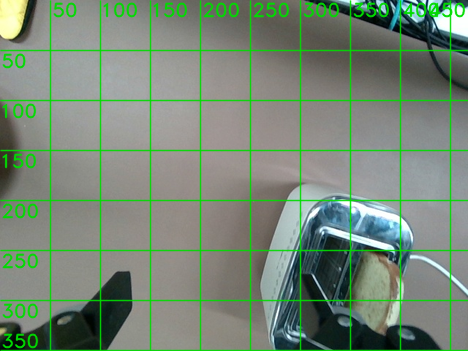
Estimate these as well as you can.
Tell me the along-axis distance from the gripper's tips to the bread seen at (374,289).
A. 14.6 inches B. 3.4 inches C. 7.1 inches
C. 7.1 inches

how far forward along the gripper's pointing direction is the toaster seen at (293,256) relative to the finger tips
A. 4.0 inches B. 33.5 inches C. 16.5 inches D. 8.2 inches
D. 8.2 inches

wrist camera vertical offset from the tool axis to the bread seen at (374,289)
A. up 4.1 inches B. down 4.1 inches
B. down 4.1 inches

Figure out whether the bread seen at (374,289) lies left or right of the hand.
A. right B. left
A. right

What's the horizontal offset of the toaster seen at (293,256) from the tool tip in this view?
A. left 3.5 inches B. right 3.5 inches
B. right 3.5 inches

